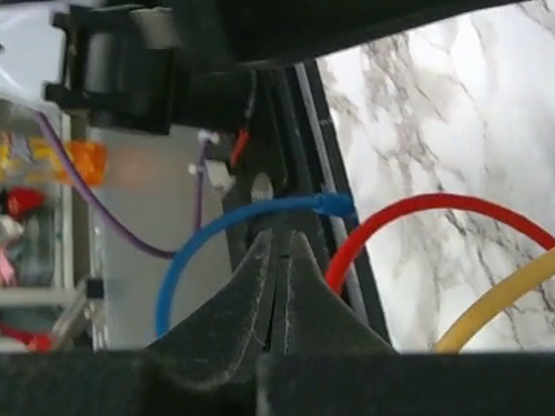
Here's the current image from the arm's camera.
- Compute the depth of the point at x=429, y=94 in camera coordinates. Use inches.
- Close to 12.0 in.
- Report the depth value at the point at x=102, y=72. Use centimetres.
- About 38.4 cm.
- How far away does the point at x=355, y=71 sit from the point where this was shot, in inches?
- Around 14.3 in.
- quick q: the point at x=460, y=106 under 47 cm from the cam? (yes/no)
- Yes.
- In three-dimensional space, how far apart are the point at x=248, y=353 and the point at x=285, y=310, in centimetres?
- Somewhere around 1.8 cm.
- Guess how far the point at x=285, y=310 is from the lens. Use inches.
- Roughly 3.7 in from the viewpoint.
